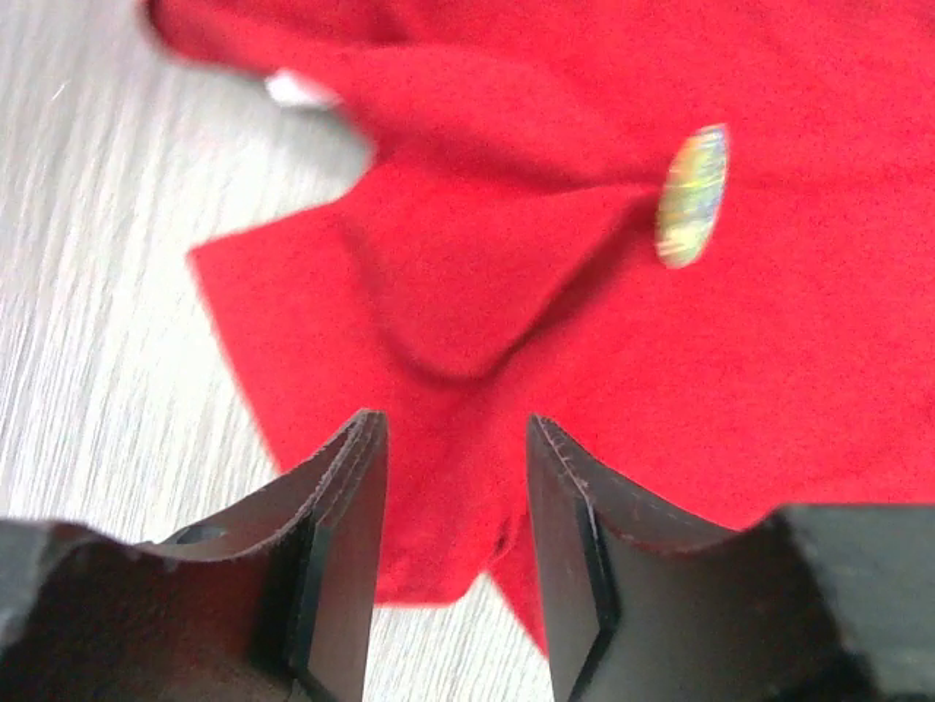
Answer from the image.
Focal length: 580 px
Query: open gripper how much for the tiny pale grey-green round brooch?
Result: 0.9 inches.
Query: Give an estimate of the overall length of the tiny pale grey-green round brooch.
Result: 2.3 inches.
